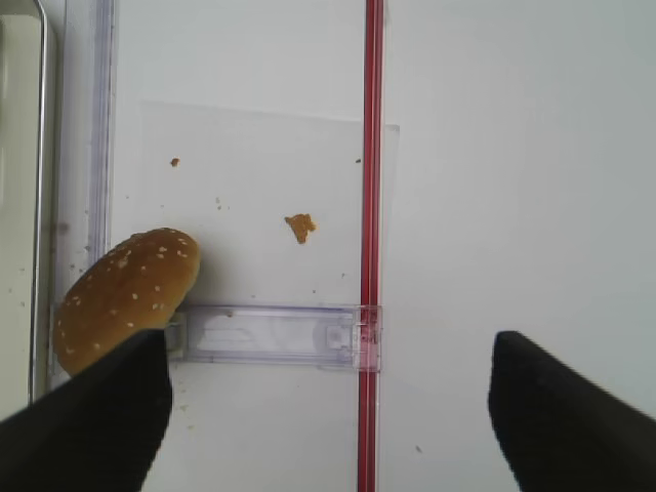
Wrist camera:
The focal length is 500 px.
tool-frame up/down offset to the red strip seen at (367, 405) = down: 129mm
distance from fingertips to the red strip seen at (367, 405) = 189mm
